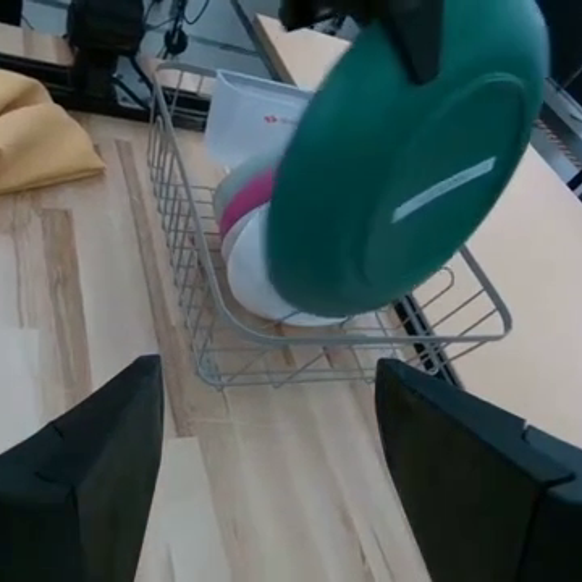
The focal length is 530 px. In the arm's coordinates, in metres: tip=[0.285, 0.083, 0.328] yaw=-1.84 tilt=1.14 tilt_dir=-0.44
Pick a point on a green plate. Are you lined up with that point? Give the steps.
Green plate: at (404, 152)
Where the gripper would land if lowered vertically: below the image
Gap right in the image ≈ 0.105 m
Gap up in the image ≈ 0.197 m
Image right, in the arm's axes = (cos(yaw), sin(yaw)) = (cos(-1.84), sin(-1.84)) = (-0.266, -0.964)
Image up, in the arm's axes = (-sin(yaw), cos(yaw)) = (0.964, -0.266)
Move = gap right × image right + gap up × image up = 0.105 × (-0.266, -0.964) + 0.197 × (0.964, -0.266) = (0.162, -0.154) m
Target = tip + move = (0.285, 0.083) + (0.162, -0.154) = (0.447, -0.071) m
Distance to move = √(0.162² + (-0.154)²) = 0.224 m
Lined up (within 0.02 m)? 0.224 ≥ 0.02, so no
